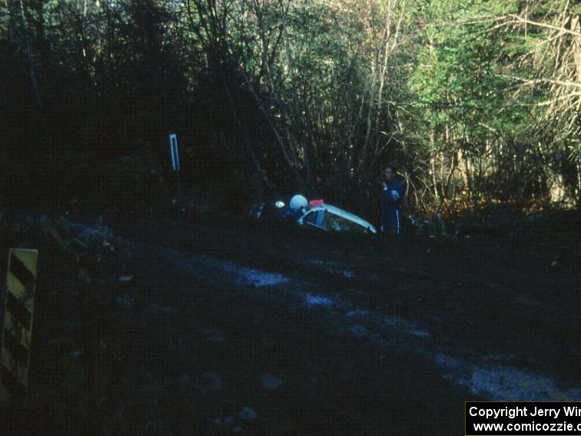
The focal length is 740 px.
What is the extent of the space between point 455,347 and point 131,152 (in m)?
16.9

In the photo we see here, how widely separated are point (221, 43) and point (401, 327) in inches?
554

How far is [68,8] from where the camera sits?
910 inches

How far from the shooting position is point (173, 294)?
862 centimetres

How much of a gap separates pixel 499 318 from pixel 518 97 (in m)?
14.6

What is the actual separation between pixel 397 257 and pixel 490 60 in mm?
14784

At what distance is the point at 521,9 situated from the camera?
21122 mm

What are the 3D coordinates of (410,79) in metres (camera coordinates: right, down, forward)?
(4.24, -4.91, 26.29)

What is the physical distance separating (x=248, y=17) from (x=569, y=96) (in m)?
8.72

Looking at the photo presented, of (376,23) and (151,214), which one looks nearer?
(151,214)

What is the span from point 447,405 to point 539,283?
12.7ft

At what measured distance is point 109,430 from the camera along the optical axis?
15.6ft

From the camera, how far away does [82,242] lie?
212 inches

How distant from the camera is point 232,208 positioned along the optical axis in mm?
20137

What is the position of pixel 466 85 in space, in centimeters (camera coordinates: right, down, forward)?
(561, -422, 2370)

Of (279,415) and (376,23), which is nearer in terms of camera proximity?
(279,415)

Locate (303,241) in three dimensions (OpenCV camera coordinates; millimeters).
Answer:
(227, 390, 12520)

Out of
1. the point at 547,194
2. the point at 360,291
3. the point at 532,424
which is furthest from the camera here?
the point at 547,194

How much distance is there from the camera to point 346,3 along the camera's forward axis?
22384 mm

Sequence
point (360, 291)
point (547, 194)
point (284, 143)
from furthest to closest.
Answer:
point (284, 143) > point (547, 194) > point (360, 291)

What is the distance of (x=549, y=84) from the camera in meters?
20.5

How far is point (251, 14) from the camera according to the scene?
19.4 m
